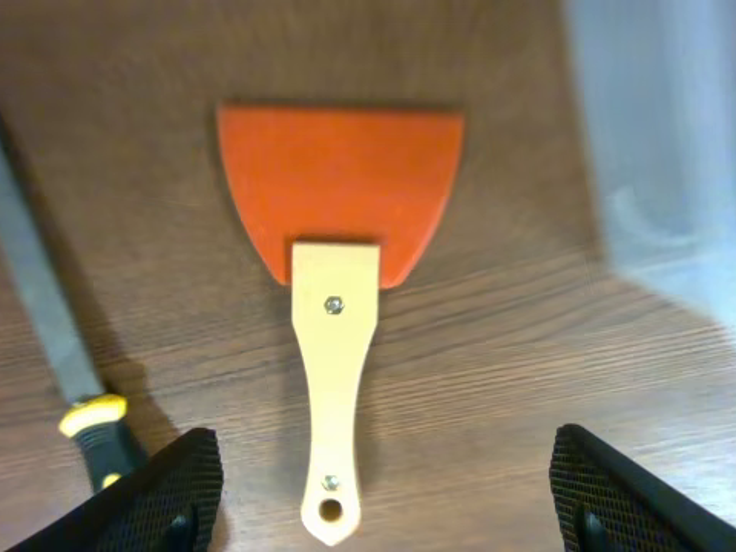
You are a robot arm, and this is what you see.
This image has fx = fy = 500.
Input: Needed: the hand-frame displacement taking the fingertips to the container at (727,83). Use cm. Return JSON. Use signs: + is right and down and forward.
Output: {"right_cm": 13.7, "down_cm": -5.5, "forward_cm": 14.3}
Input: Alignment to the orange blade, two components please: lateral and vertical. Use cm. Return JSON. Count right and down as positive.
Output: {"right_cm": -1.8, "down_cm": -2.2}
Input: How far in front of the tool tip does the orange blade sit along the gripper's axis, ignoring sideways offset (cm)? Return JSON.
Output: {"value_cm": 12.6}
